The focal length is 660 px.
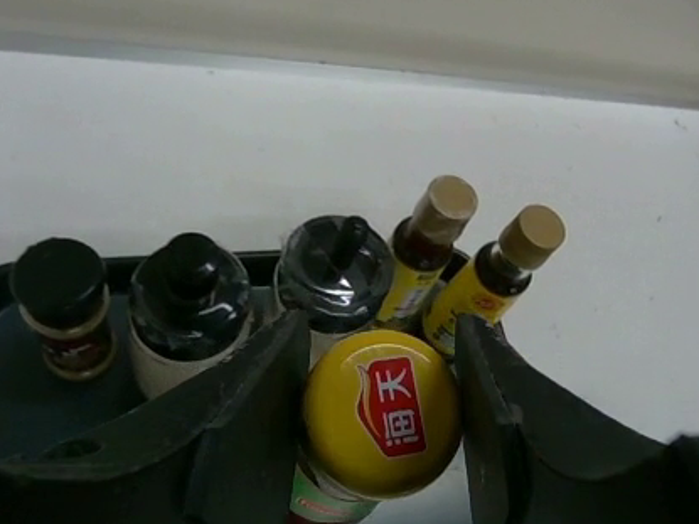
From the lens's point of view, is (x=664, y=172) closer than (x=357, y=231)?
No

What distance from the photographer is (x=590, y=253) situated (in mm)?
544

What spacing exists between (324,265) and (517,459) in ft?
0.917

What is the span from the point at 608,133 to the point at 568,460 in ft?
2.035

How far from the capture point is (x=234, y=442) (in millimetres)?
85

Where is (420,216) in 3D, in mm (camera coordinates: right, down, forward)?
(38, -24, 347)

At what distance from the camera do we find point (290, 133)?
528mm

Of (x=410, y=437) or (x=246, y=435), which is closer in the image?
(x=246, y=435)

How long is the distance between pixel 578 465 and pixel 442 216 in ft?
0.904

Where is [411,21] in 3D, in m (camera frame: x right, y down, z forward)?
(0.055, -0.209, 0.565)

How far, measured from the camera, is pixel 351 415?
0.116 metres

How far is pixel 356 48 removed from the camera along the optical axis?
23.15 inches

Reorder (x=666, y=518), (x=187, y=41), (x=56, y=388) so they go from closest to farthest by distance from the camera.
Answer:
1. (x=666, y=518)
2. (x=56, y=388)
3. (x=187, y=41)

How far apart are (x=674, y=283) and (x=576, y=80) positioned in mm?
235

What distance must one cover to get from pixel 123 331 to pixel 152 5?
26.5 cm

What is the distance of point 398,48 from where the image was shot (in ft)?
1.946

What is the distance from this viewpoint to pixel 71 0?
1.675ft

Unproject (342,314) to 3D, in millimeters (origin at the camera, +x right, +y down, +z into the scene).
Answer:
(-3, 27, 344)

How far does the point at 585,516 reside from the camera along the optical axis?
4.5 cm

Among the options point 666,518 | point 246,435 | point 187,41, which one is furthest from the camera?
point 187,41

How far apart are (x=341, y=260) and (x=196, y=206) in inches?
6.87

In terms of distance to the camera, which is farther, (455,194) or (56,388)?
(56,388)

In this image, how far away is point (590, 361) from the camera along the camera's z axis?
19.36 inches
